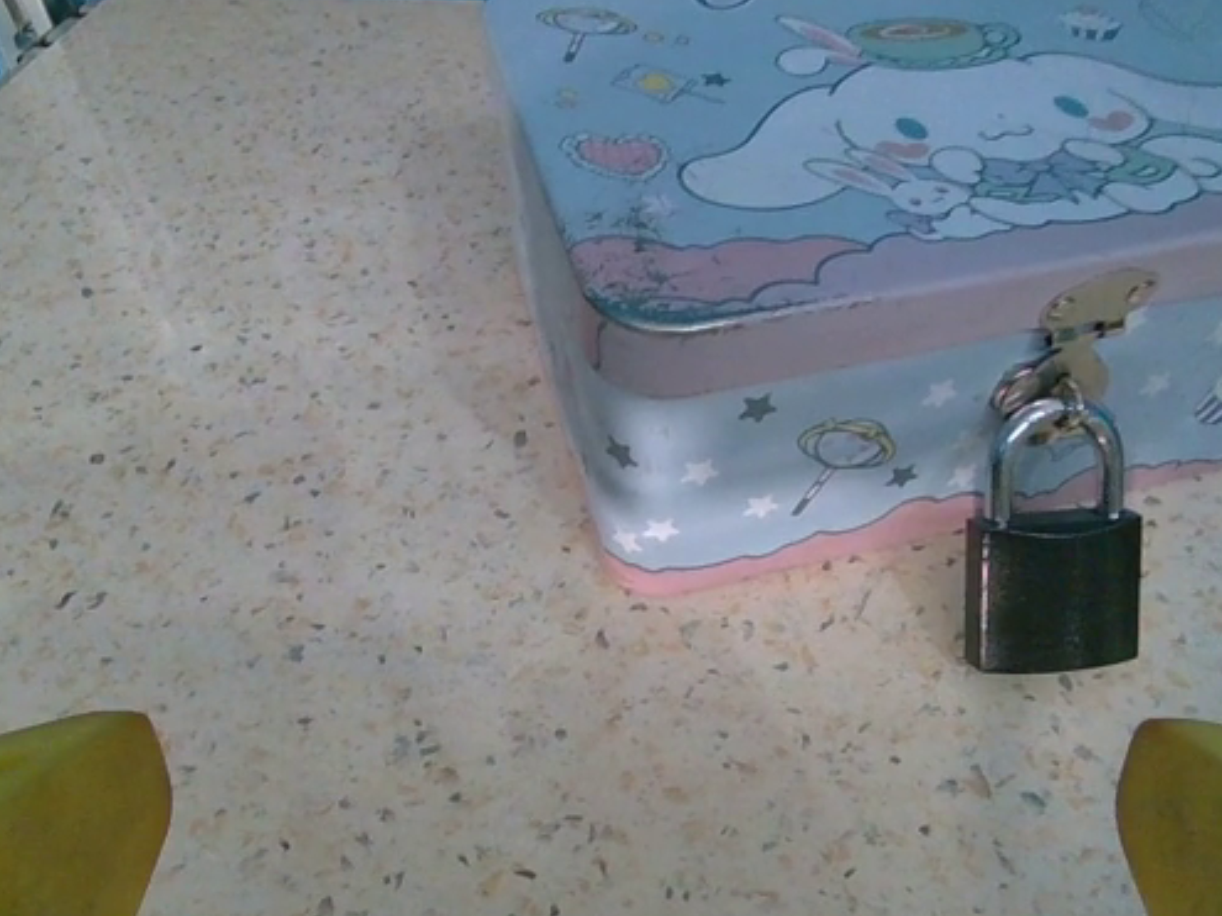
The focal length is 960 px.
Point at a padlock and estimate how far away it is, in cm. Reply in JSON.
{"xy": [1050, 574], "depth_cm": 17.5}
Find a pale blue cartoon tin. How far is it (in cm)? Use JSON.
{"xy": [818, 179], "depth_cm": 17.1}
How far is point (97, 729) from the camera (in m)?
0.084
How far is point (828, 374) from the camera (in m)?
0.160
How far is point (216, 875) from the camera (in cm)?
16.0
